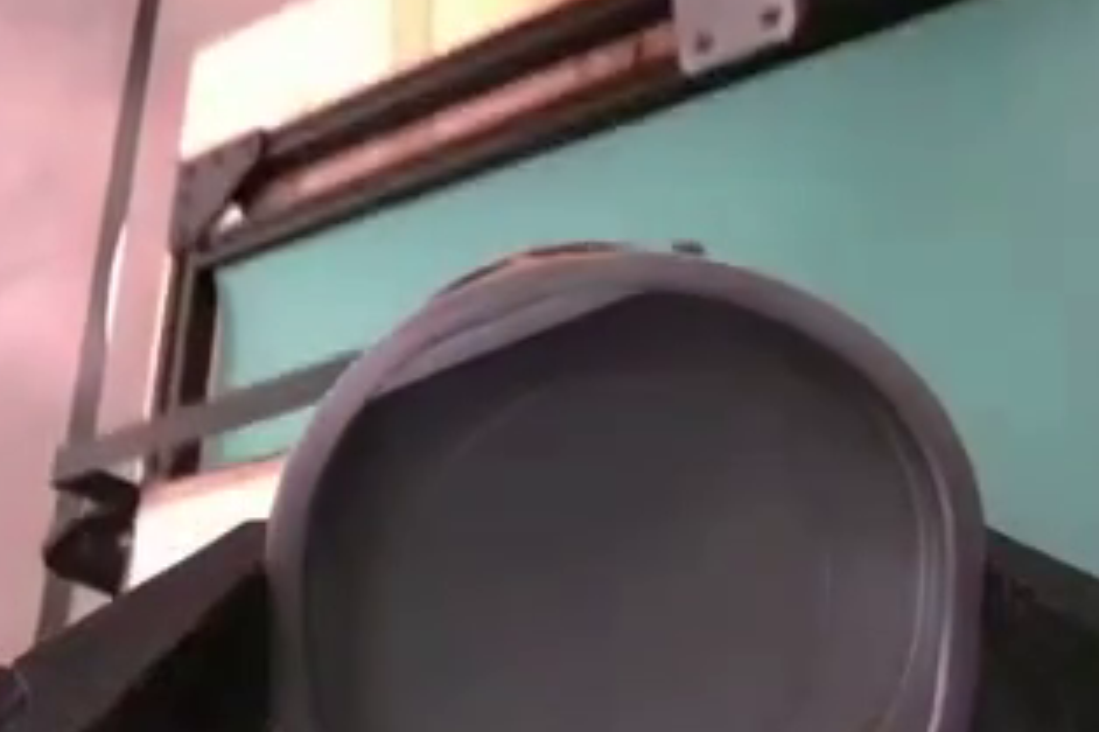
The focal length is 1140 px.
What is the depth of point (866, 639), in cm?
10.1
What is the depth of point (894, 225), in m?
0.42
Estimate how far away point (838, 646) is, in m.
0.10
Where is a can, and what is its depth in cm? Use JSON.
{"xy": [617, 642], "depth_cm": 10.1}
